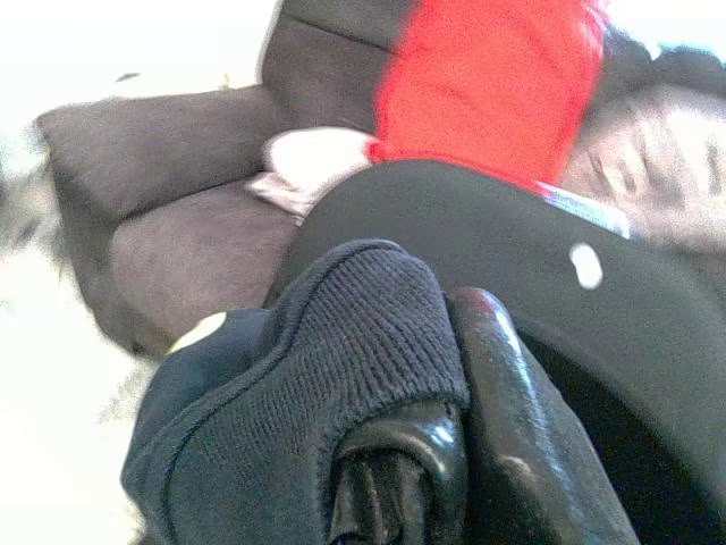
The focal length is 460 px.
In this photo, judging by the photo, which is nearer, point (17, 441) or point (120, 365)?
point (17, 441)

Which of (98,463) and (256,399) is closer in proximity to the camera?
(256,399)

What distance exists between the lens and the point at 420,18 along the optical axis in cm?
91.1

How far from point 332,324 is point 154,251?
82.7cm

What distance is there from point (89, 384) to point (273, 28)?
0.943m

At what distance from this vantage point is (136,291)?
0.845 metres

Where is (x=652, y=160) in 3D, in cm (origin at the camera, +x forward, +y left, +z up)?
(74.2, -46.6, 17.5)

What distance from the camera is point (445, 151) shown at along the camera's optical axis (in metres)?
0.828

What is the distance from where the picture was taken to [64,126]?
0.838 metres

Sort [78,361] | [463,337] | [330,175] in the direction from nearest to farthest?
[463,337]
[330,175]
[78,361]

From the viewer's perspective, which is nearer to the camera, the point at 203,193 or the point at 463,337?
the point at 463,337

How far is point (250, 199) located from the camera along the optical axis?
0.903m

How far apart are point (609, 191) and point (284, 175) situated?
1.890ft

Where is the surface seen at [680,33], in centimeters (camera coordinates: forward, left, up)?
(91.0, -62.5, 46.7)

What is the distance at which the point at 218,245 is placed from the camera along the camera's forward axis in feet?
2.615

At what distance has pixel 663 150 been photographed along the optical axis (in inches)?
28.86

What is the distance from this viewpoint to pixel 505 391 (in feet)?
0.200

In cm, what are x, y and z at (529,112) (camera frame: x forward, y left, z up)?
(83.5, -29.9, 28.4)

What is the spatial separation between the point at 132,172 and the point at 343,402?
896 millimetres

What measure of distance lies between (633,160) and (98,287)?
1060 millimetres

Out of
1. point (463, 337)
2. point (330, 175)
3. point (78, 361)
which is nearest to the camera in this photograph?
point (463, 337)

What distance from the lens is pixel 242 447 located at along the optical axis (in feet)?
0.259

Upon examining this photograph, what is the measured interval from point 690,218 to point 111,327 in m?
1.163
